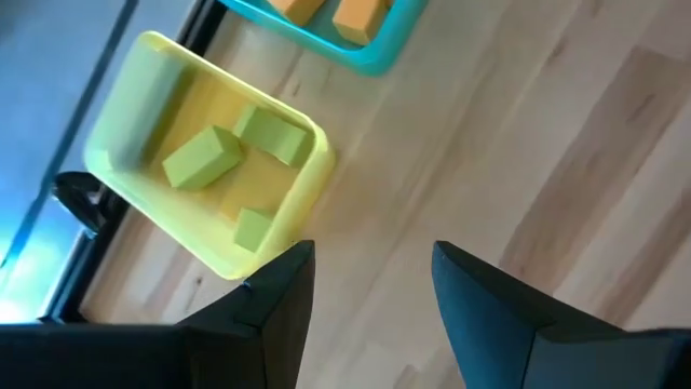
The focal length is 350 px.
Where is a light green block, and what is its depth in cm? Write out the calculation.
Location: (209, 155)
Opposite edges: (189, 140), (216, 178)
Size in pixels = √((216 - 189)² + (178 - 140)²) = 47 px
Actual size ≈ 3.9 cm
Depth = focal length × actual size / size in pixels = 350 × 3.9 / 47 = 29.0 cm
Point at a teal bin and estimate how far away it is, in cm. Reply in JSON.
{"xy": [370, 58], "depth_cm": 24.0}
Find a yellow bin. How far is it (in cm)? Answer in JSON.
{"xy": [176, 96], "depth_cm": 33.2}
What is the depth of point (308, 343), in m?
0.284
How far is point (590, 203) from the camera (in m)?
0.231
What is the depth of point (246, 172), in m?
0.314
